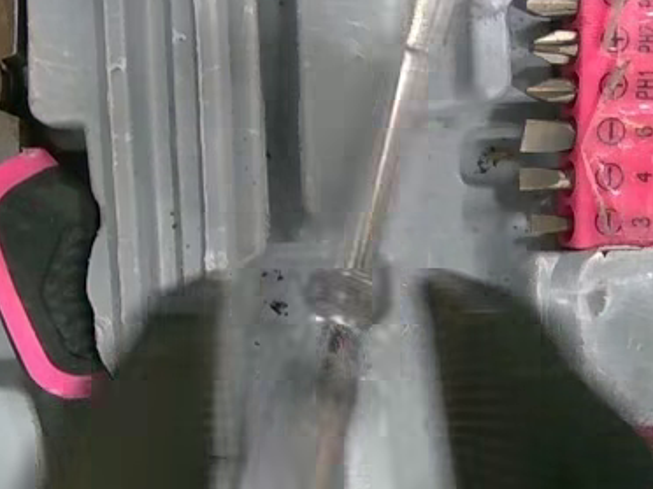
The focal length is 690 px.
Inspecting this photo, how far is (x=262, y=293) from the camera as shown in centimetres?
12.7

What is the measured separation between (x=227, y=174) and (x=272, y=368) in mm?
37

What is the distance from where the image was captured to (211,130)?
11.4cm

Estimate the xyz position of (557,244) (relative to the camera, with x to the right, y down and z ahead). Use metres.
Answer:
(0.042, 0.000, 0.129)

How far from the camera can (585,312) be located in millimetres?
126

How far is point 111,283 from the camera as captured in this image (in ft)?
0.382

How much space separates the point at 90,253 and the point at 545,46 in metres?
0.088

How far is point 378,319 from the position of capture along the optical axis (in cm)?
13.0

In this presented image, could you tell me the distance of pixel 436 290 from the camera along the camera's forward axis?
9.9 cm

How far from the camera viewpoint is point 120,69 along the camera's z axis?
113mm

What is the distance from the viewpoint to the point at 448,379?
8.7 cm

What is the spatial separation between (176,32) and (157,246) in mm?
36

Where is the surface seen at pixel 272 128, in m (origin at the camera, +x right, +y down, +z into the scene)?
(-0.010, -0.021, 0.123)

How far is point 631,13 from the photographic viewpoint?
0.405 feet

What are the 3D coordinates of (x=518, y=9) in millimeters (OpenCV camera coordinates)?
(34, -43, 127)

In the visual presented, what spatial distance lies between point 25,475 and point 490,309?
0.089 m

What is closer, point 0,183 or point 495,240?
point 0,183

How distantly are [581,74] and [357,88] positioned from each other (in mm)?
39
